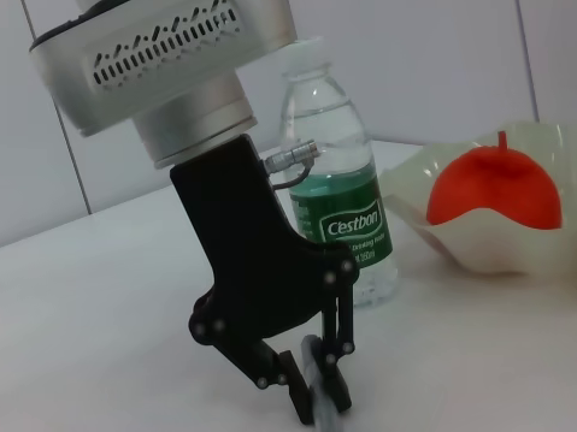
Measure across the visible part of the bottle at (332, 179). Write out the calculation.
Actual size ~ 17.3 cm
Opposite edges: (303, 41), (359, 306)
Apparent size = sqrt((359 - 303)**2 + (306 - 41)**2) = 271 px
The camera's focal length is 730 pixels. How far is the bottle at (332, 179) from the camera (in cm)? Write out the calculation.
Depth = focal length * actual size / apparent size = 730 * 17.3 / 271 = 46.6 cm
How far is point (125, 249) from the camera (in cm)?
72.6
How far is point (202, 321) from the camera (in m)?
0.34
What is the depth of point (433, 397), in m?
0.36
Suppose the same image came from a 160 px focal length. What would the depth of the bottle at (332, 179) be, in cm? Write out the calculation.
Depth = focal length * actual size / apparent size = 160 * 17.3 / 271 = 10.2 cm
